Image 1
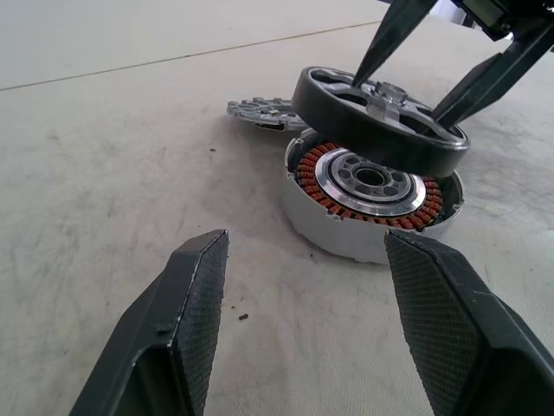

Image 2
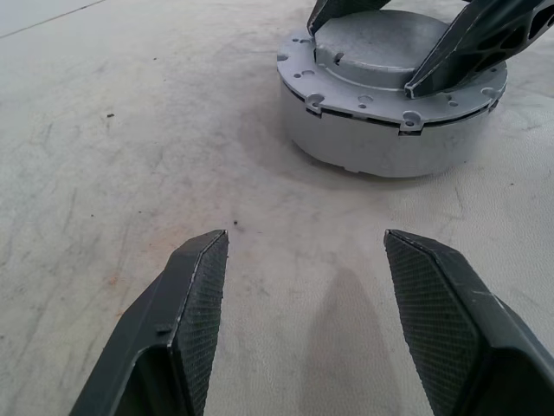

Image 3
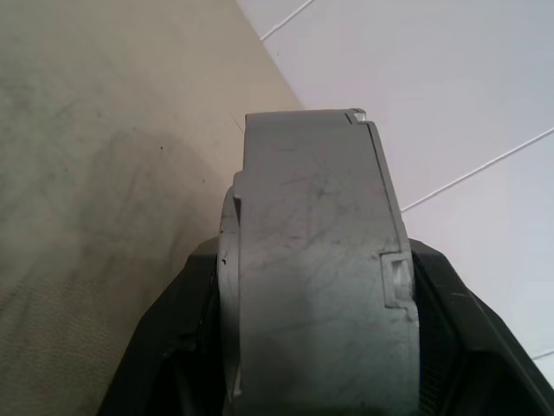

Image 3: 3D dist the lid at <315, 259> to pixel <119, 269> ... 0.06m.
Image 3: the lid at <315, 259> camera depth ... 0.07m.
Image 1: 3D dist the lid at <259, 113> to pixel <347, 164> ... 0.06m.
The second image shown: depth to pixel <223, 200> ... 0.12m.
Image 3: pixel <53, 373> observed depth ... 0.07m.
